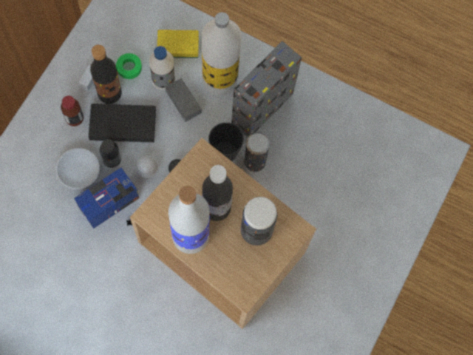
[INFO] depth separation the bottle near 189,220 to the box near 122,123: 1.6 ft.
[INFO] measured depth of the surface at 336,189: 6.8 ft.
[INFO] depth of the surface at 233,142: 6.8 ft.
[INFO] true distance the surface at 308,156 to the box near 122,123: 1.5 ft.
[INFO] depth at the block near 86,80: 6.9 ft.
